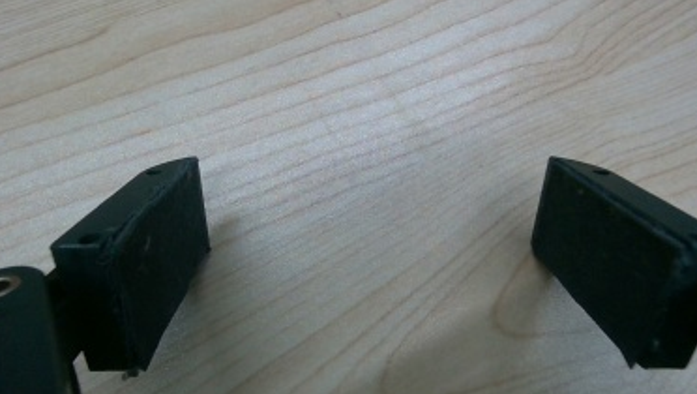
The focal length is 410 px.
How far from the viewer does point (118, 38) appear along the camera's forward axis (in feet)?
0.412

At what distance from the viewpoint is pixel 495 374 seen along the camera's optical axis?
0.089 m

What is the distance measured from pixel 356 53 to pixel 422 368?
9.0cm

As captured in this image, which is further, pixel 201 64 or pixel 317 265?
pixel 201 64

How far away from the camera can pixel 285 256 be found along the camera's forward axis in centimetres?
9.9

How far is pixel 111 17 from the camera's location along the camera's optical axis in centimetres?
12.9

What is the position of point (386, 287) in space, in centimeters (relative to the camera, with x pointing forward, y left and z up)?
(9.6, -0.9, -2.1)

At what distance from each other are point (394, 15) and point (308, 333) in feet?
0.329

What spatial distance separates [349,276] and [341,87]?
5.6 centimetres

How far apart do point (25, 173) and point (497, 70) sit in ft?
0.446

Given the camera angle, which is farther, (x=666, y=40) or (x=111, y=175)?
(x=666, y=40)

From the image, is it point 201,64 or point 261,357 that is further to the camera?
point 201,64

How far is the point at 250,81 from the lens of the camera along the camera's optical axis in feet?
0.392

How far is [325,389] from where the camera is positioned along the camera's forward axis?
3.44 inches

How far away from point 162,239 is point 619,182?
0.282ft

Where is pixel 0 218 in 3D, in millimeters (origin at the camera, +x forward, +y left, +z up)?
(101, 88, -5)

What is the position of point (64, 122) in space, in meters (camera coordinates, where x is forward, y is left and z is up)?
(0.113, 0.080, 0.021)

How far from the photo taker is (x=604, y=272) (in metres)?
0.074

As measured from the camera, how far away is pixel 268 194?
105 millimetres

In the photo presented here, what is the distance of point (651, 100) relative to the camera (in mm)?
119
